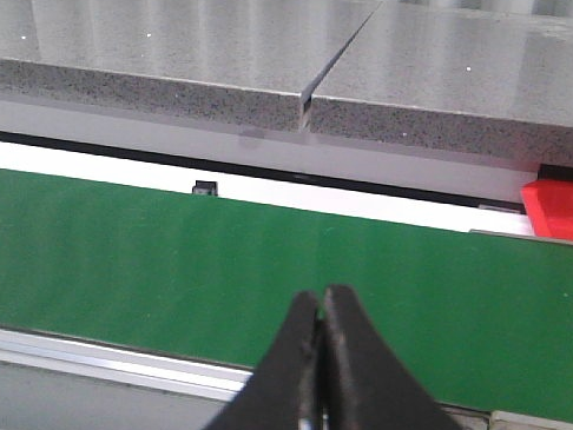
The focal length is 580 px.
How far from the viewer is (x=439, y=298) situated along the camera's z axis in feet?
1.031

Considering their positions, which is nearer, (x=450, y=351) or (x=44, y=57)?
(x=450, y=351)

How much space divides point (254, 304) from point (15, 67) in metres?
0.427

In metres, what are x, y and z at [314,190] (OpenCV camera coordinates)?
(0.027, -0.024, 0.570)

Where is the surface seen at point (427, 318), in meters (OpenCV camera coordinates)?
(0.072, 0.053, 0.300)

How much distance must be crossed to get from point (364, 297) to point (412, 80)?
0.338m

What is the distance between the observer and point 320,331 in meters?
0.098

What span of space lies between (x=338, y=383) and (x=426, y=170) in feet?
1.604

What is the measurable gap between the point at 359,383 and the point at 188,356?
204 millimetres

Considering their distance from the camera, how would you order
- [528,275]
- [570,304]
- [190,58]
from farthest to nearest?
[190,58] > [528,275] > [570,304]

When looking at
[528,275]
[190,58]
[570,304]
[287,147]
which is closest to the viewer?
[570,304]

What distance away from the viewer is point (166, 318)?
29.4 cm

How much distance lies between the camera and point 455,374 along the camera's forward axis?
0.877 feet

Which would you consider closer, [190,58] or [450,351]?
[450,351]

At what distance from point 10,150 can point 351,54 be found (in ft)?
1.272

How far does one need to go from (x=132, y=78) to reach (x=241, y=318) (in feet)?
1.137

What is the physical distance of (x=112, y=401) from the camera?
29.2cm

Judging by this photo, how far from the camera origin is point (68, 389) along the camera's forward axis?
29.4 cm

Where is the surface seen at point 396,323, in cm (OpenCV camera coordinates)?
(5.6, 5.5, 29.6)

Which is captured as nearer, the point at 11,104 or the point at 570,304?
the point at 570,304

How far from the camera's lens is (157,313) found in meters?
0.298

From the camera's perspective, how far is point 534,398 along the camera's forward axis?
25.7 centimetres

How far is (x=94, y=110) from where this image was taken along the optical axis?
60.4cm
